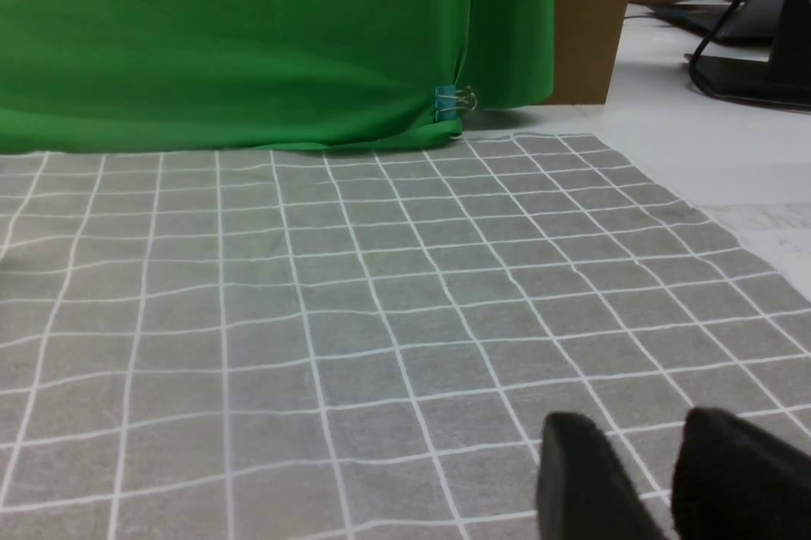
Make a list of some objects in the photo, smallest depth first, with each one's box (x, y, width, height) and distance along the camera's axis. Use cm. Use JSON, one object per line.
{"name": "blue binder clip", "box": [435, 85, 25, 37], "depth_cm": 58.7}
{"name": "green cloth", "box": [458, 0, 96, 109], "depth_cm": 60.2}
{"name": "brown cardboard box", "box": [544, 0, 83, 104], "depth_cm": 66.5}

